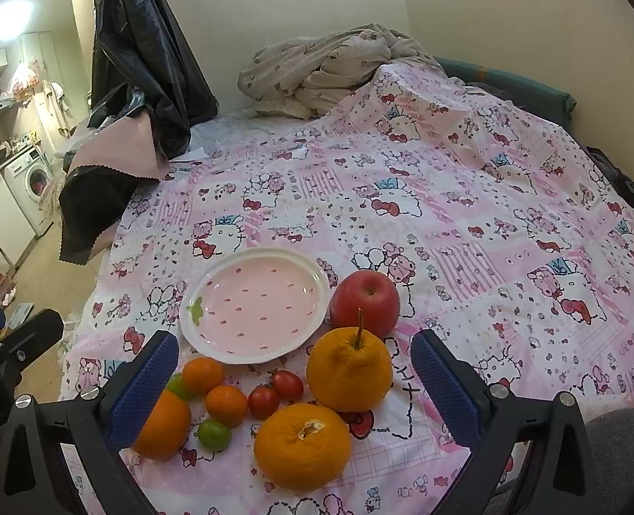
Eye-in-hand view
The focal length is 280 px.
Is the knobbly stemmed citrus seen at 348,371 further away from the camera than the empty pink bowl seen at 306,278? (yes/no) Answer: no
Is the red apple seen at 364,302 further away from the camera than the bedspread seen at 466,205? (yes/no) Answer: no
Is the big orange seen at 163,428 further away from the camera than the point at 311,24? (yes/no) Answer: no
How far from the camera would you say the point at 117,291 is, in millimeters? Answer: around 401 millimeters
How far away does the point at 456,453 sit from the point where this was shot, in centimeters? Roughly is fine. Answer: around 19 centimeters
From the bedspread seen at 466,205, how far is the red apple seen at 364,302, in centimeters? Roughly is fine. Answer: around 33 centimeters
